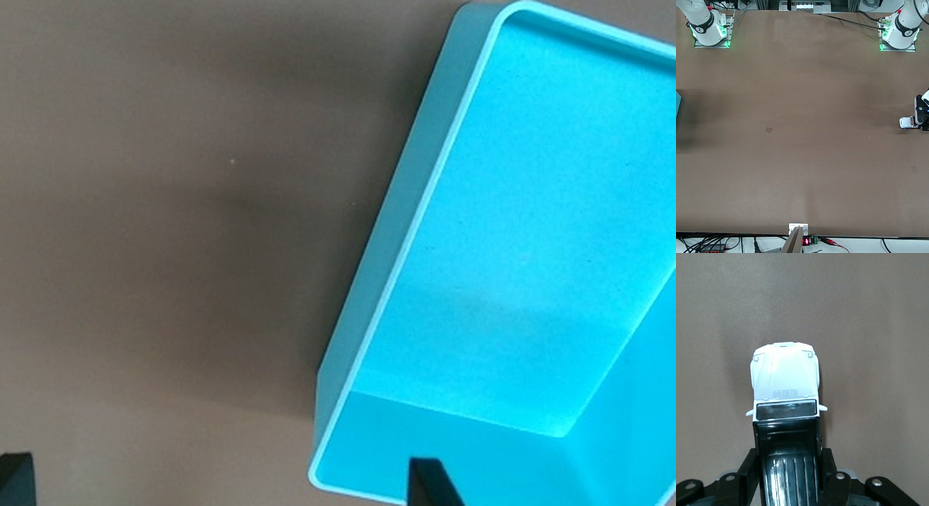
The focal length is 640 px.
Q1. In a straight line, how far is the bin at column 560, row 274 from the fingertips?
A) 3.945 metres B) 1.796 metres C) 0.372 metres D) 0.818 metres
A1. C

